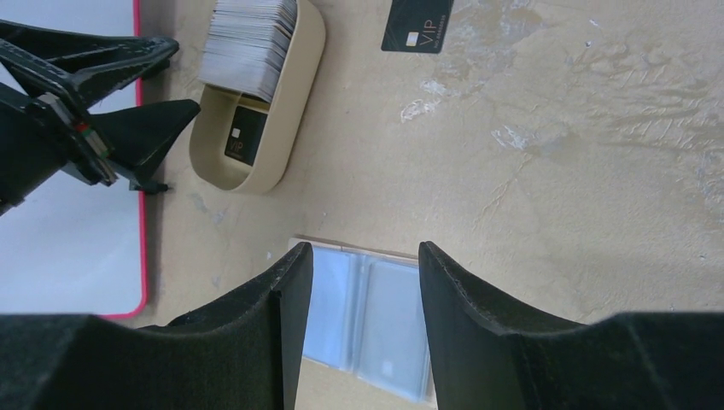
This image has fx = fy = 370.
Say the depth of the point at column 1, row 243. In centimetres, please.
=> 41 cm
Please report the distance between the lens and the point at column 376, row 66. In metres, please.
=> 0.31 m
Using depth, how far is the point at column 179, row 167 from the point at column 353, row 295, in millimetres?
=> 284 mm
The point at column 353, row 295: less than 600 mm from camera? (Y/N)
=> Y
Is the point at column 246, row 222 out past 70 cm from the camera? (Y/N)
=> N
